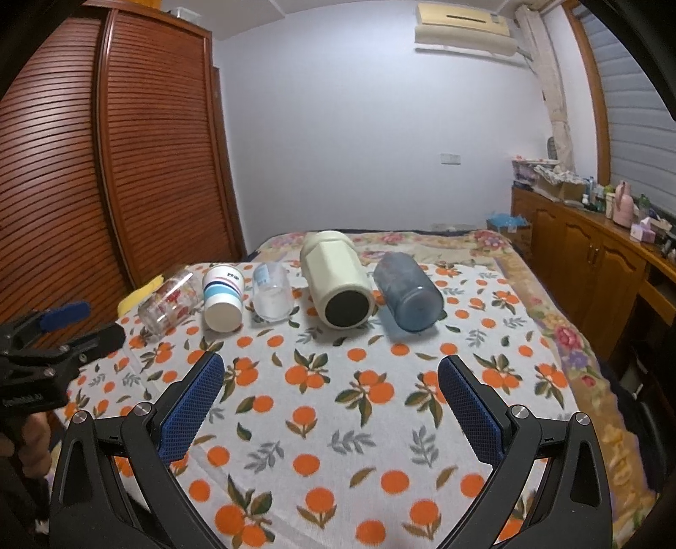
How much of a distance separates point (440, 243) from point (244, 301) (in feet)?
3.822

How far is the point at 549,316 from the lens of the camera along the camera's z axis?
0.622 metres

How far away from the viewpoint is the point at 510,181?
177.7cm

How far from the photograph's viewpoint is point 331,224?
2.322 m

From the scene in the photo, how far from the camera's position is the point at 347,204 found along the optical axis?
2.204m

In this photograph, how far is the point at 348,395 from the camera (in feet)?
0.753

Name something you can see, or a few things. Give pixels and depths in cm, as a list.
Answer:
- bed [423, 380]: 23.3 cm

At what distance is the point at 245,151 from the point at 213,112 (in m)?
1.091

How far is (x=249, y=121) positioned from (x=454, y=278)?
7.668 ft

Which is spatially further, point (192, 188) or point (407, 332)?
point (192, 188)

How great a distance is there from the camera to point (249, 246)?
2592 millimetres

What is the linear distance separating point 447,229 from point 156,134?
222.0 cm

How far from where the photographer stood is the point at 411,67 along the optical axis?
1.521 metres

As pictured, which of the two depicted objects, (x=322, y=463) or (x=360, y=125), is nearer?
(x=322, y=463)

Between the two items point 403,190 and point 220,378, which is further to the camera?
point 403,190

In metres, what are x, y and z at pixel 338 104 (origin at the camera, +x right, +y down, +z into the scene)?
(0.059, -1.446, 1.801)

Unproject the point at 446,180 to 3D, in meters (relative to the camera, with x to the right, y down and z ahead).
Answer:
(0.969, -0.838, 1.932)

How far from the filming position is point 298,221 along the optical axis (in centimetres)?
236.8
